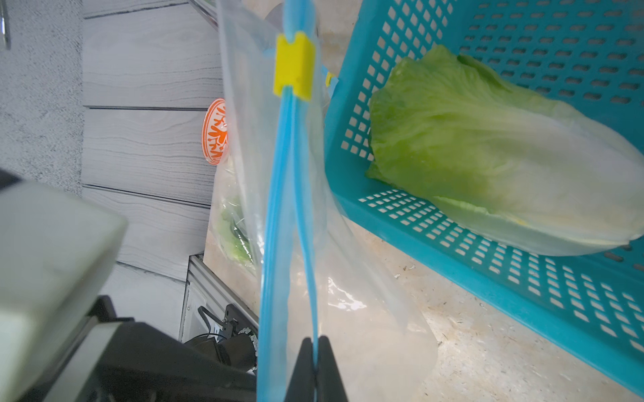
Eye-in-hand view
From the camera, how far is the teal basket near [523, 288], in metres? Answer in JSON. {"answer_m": 0.132}
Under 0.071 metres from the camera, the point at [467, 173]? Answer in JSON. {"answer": false}
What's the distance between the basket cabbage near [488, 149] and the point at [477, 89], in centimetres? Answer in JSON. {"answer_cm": 4.1}
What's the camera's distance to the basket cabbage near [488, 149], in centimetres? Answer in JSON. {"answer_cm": 14.1}
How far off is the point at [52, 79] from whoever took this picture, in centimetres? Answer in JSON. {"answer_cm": 36.7}
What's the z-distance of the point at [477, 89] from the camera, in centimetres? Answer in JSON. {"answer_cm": 15.0}
